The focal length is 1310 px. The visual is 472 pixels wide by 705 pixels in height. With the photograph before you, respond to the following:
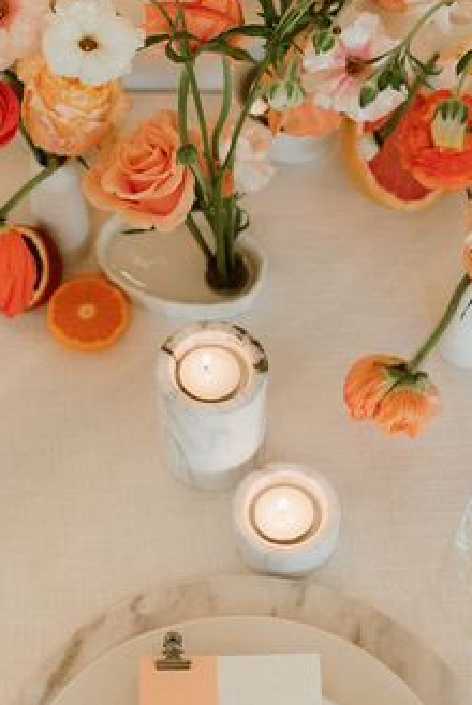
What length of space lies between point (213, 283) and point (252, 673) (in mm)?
391

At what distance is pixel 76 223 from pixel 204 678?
46 centimetres

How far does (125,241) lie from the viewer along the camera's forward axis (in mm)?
1270

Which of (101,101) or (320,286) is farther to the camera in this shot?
(320,286)

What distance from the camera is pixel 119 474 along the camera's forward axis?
1198 millimetres

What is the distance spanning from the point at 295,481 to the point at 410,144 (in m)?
0.30

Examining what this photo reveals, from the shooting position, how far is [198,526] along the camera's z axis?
117 centimetres

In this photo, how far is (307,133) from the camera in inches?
47.4

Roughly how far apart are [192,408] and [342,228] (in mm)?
347

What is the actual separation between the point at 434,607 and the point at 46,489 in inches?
14.3

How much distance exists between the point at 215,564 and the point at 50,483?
17 centimetres

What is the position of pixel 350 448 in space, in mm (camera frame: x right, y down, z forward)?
(106, 89, 1212)

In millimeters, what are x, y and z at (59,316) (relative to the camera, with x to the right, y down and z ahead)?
(-169, -35, 1251)

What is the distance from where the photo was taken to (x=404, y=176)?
1.30 meters

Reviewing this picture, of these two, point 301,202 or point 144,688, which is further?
point 301,202

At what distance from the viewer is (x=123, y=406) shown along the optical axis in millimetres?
1234

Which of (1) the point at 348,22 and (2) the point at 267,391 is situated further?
(2) the point at 267,391

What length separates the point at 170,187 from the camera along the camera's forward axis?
97 centimetres

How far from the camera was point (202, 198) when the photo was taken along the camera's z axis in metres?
1.15

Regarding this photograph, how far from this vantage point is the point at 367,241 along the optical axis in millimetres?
1327

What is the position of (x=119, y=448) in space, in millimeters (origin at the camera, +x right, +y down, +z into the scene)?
(-108, 89, 1211)
